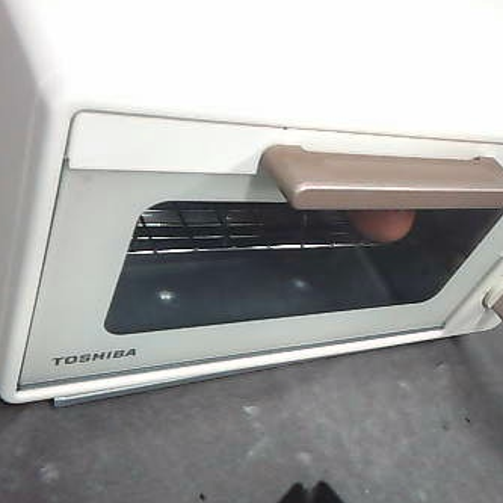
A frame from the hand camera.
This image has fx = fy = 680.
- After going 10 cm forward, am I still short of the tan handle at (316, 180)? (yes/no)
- Yes.
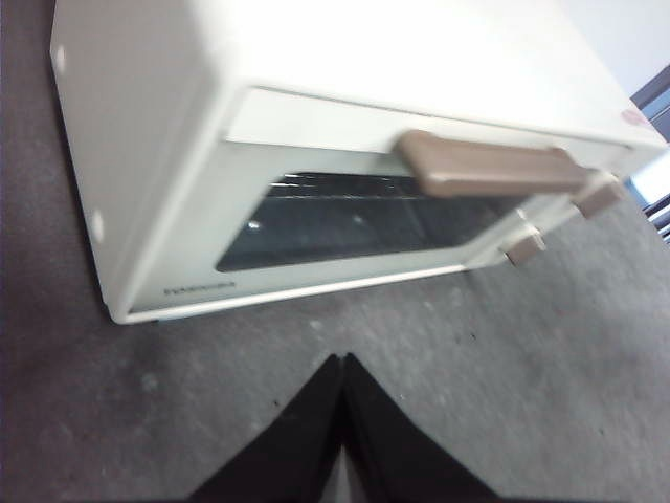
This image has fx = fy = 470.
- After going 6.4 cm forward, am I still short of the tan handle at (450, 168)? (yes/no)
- Yes.
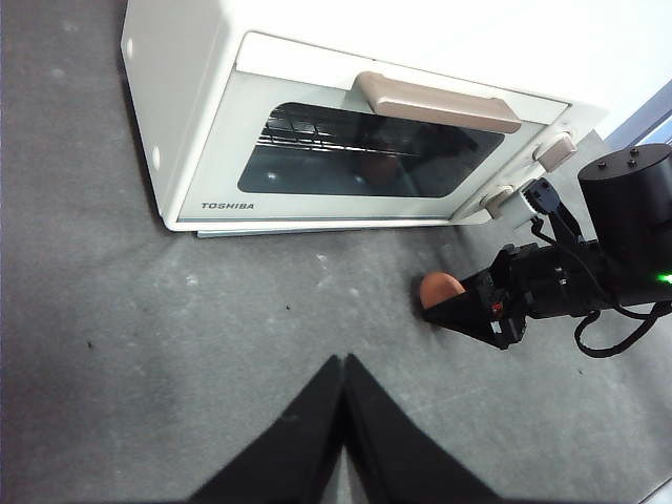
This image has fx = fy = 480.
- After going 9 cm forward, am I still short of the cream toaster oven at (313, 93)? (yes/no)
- Yes.
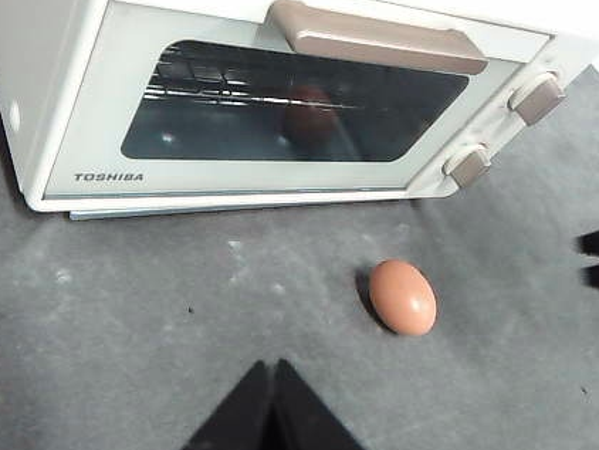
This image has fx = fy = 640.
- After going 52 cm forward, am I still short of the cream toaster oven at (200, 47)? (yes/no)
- No.
